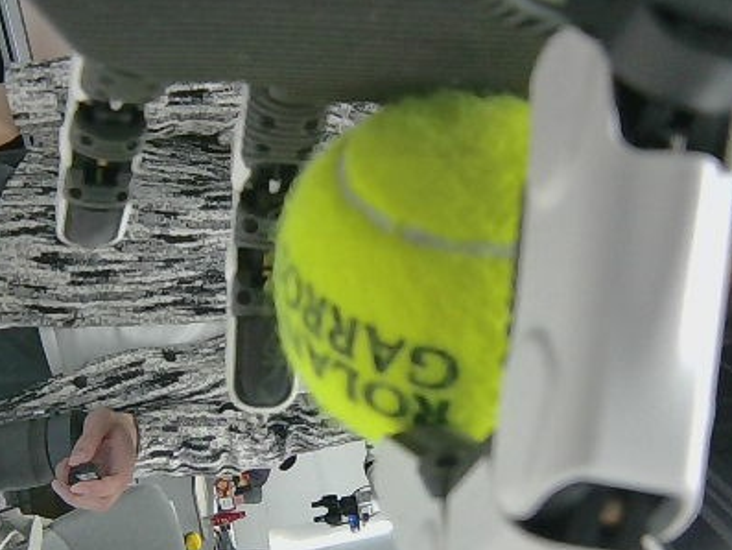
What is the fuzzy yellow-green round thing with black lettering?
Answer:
It is a tennis ball.
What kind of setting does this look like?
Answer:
An indoor room, possibly a lab or workshop
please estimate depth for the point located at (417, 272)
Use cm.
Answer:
9.8 centimeters from the camera.
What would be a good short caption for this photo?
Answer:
Robot hand gripping a tennis ball
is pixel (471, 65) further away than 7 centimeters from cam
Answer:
yes
